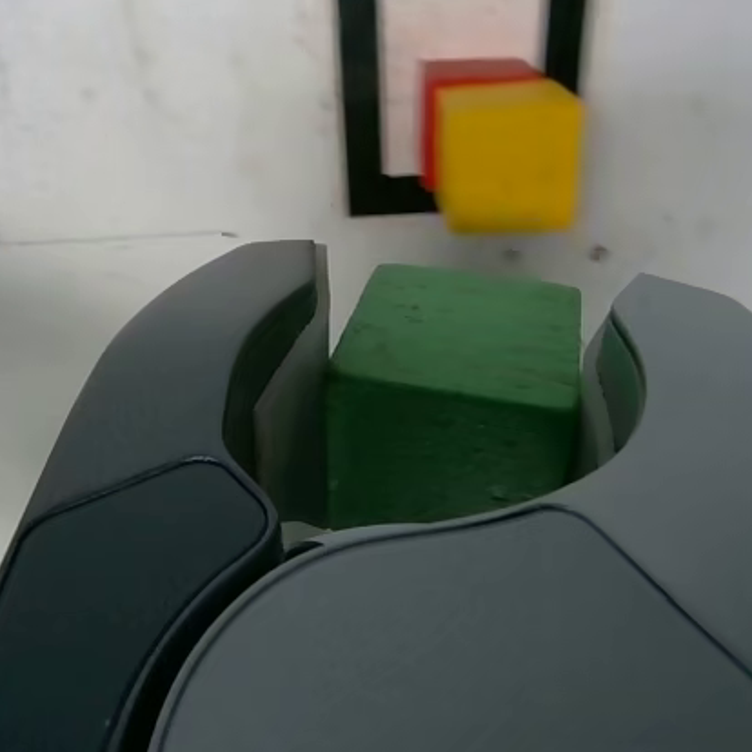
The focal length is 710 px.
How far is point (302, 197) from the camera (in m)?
0.308
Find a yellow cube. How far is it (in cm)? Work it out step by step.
Position in the image: (509, 137)
Edges: (440, 156), (580, 156)
Size in pixels = 580 - 440 = 140 px
True size ≈ 4.2 cm
Depth = focal length × true size / size in pixels = 710 × 4.2 / 140 = 21.3 cm
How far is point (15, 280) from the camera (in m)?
0.335
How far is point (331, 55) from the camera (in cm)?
27.9
